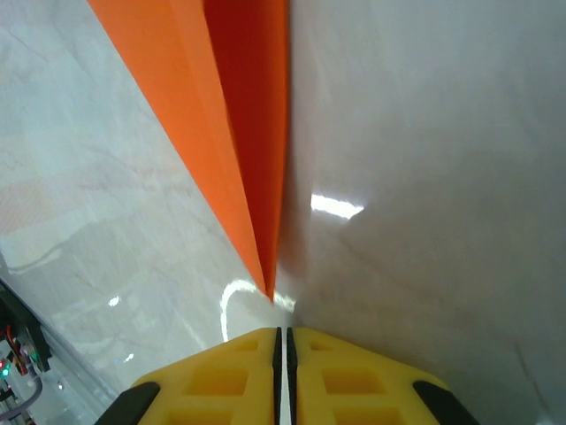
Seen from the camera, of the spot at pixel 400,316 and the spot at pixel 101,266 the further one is the spot at pixel 101,266.
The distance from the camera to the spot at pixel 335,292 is 7.9 centimeters.
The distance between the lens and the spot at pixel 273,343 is 7.9 centimeters.
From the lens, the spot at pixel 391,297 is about 7.0 centimeters away.
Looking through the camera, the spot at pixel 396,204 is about 6.2 centimeters away.
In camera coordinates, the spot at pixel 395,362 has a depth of 6.9 centimeters.
